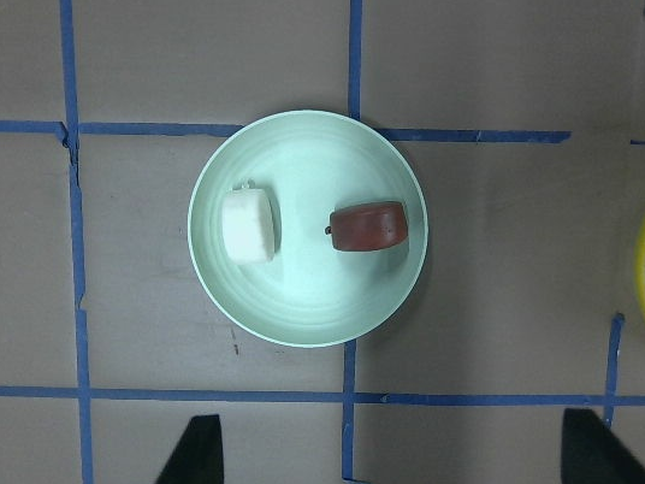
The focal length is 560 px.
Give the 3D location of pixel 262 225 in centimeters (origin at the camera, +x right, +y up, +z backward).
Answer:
(-4.9, 1.3, -46.0)

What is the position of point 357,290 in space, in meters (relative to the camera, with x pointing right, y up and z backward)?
(0.031, -0.043, -0.491)

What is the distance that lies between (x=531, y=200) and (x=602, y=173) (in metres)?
0.065

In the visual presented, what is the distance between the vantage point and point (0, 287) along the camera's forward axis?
50.7 cm

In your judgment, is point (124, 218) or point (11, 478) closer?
point (124, 218)

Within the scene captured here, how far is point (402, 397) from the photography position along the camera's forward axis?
513 mm

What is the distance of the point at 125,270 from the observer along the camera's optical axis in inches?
19.73

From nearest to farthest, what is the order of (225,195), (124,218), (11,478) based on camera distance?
(225,195), (124,218), (11,478)

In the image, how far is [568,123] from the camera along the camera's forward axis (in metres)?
0.466

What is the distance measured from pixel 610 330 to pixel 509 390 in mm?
106

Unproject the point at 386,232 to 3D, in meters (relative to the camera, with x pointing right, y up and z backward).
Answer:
(0.051, 0.007, -0.444)

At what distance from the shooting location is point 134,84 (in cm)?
47.3

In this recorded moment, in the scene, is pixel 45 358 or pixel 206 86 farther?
pixel 45 358

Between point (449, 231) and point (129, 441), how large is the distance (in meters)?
0.351

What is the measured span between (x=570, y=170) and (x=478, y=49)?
131mm

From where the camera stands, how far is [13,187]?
49.1cm

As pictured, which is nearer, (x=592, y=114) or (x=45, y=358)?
(x=592, y=114)

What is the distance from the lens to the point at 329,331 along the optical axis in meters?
0.485

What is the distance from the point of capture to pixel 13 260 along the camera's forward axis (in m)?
0.502

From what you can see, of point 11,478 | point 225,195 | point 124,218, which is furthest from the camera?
point 11,478

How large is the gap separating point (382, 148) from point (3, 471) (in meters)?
0.460

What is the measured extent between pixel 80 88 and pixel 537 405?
49.0 cm

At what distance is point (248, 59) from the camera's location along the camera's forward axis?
0.467 meters
